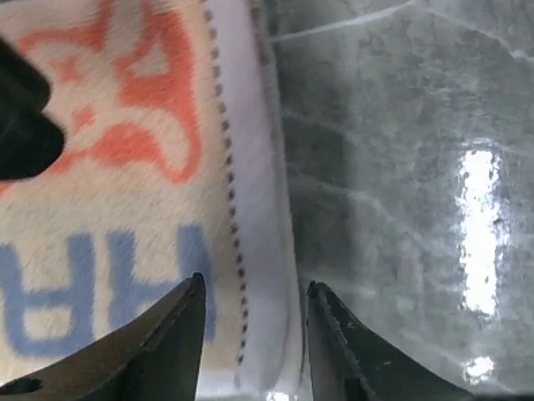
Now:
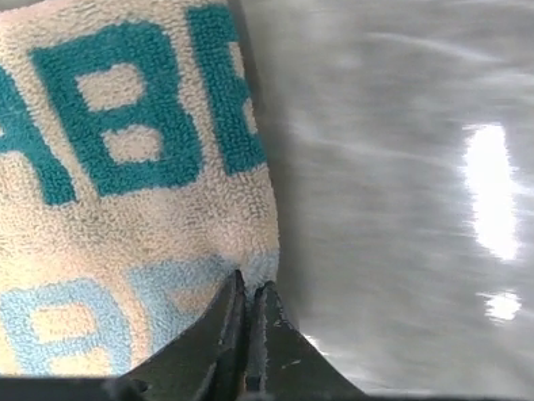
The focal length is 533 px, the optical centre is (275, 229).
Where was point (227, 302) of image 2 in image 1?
on the gripper
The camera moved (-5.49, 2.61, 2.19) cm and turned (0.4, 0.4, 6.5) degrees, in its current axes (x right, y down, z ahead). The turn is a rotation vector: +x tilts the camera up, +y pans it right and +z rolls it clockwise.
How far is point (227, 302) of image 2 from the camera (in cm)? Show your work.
In image 1: it moves with the camera, so can't triangulate
Depth ≈ 12.1 cm
